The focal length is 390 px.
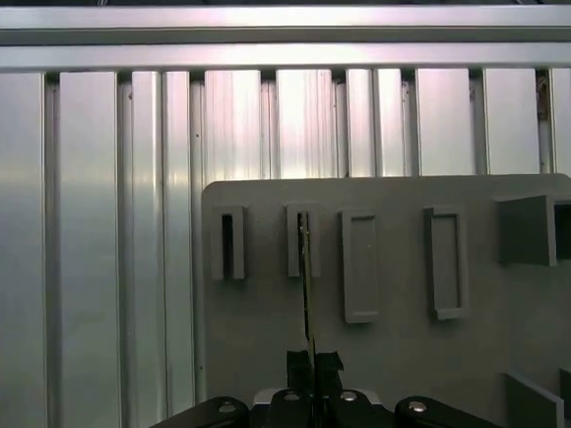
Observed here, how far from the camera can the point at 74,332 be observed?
210 millimetres

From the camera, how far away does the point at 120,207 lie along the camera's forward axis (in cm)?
21.6

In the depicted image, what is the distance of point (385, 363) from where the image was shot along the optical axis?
20.7 cm

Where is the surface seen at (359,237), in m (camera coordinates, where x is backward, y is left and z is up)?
(-0.201, -0.038, -0.012)

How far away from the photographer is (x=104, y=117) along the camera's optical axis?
0.712 ft

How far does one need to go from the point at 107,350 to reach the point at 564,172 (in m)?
0.277

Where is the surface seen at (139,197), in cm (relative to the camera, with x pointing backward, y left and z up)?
(-21.6, 8.1, 0.9)

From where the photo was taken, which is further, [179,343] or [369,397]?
[179,343]

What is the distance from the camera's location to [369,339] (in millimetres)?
207

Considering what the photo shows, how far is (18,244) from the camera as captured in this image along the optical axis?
212 mm

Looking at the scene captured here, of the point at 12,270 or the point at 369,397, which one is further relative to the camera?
the point at 12,270

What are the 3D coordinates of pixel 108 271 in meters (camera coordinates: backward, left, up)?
(-0.212, 0.097, -0.031)

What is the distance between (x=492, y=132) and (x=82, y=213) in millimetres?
236

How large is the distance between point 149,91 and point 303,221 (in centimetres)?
11.5

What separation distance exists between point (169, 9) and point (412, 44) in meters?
0.139

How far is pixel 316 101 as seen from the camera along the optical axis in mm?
221

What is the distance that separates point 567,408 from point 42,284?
290 millimetres

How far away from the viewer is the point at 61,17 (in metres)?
0.216

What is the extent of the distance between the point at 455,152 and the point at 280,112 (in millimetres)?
102

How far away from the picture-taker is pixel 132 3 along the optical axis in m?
1.064

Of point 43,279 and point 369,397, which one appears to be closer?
point 369,397
